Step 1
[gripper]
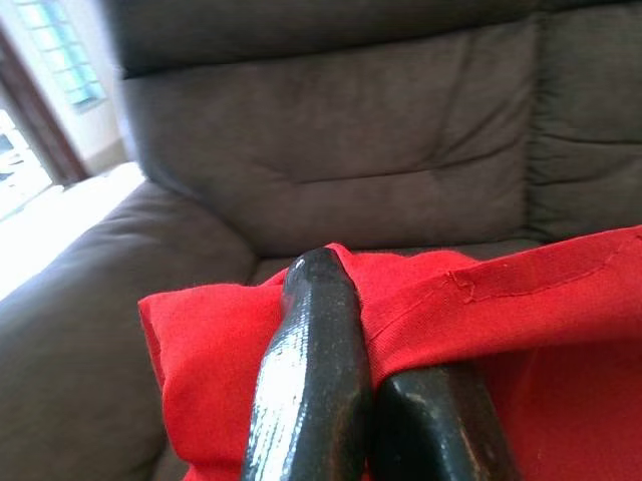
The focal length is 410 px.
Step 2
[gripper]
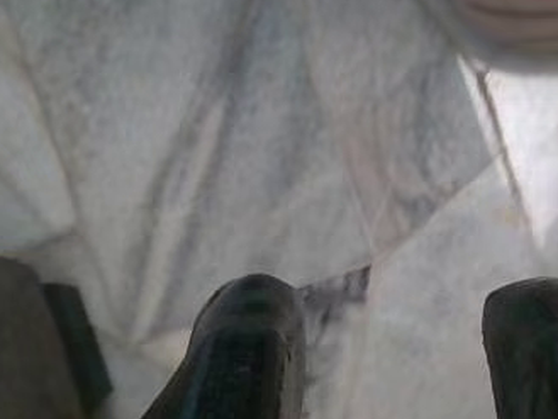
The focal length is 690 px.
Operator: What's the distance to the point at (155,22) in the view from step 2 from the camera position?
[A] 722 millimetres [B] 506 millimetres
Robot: [A] 722 millimetres
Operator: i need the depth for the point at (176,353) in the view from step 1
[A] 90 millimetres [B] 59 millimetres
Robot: [A] 90 millimetres
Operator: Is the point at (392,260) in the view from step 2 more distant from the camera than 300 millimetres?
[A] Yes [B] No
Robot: [A] Yes
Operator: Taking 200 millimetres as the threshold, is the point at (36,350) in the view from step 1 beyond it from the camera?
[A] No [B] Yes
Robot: [B] Yes
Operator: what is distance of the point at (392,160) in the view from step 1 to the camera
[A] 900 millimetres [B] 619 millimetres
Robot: [B] 619 millimetres
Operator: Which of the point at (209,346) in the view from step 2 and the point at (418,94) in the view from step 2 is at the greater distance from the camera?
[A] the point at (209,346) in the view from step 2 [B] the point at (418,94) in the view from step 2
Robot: [B] the point at (418,94) in the view from step 2
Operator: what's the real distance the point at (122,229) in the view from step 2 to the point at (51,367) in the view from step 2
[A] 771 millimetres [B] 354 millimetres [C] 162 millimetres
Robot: [C] 162 millimetres
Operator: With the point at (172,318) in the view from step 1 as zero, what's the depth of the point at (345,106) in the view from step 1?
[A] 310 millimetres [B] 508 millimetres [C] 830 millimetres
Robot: [B] 508 millimetres
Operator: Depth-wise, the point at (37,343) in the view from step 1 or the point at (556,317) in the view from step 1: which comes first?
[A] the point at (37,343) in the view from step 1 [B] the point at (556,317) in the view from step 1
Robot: [B] the point at (556,317) in the view from step 1
